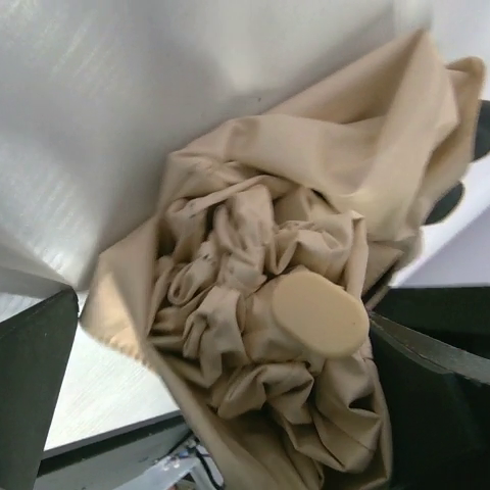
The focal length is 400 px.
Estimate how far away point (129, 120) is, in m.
0.11
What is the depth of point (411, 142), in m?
0.13
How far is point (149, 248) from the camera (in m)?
0.12
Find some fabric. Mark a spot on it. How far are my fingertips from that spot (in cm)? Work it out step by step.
Where the fingertips would meet: at (194, 297), depth ≈ 14.9 cm
Fabric: at (324, 184), depth ≈ 12.0 cm
Ahead = object depth - fingertip depth = 12.0 - 14.9 = -2.9 cm
Right of the fingertips ≈ 3.9 cm
Down from the fingertips ≈ -3.7 cm
Total distance = sqrt(ahead^2 + right^2 + down^2) = sqrt((-2.9)^2 + 3.9^2 + (-3.7)^2) = 6.1 cm
